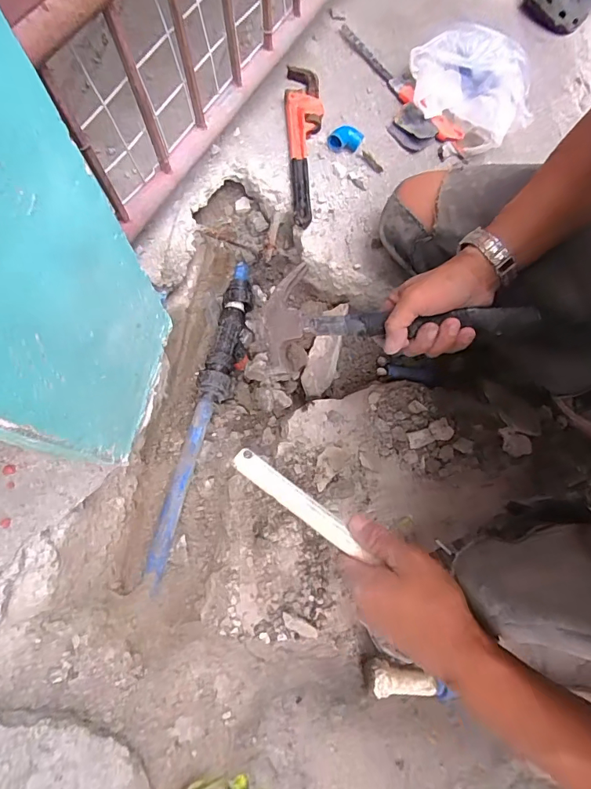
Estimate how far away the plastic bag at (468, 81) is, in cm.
70.2
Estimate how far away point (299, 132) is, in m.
0.615
